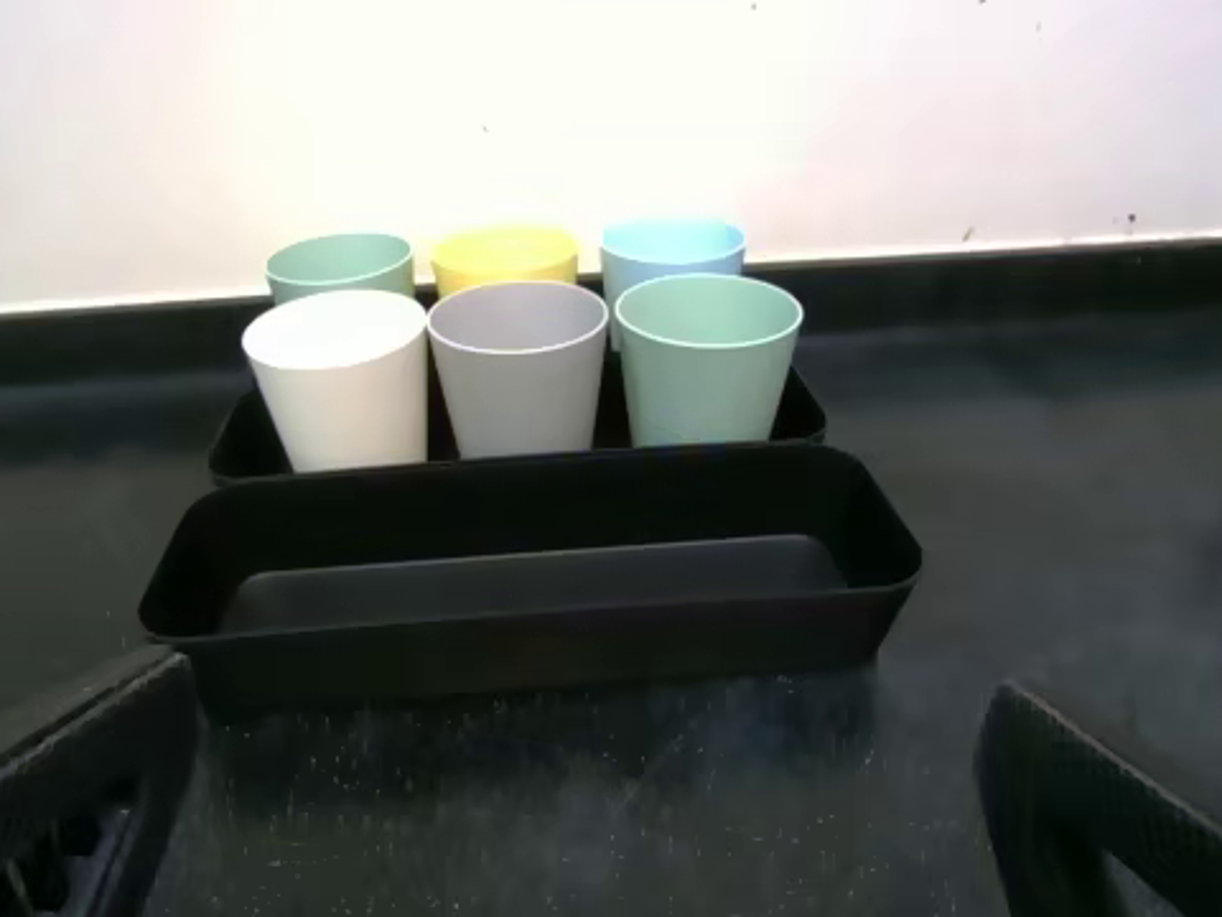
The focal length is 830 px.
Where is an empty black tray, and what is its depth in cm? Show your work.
Position in the image: (510, 668)
Edge pixels: (140, 608), (913, 539)
Size in the image = √((913 − 140)² + (608 − 539)²) = 776 px
Actual size ≈ 27.2 cm
Depth = focal length × actual size / size in the image = 830 × 27.2 / 776 = 29.1 cm
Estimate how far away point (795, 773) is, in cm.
25.5
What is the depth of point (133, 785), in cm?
8.6
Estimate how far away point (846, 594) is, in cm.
26.6
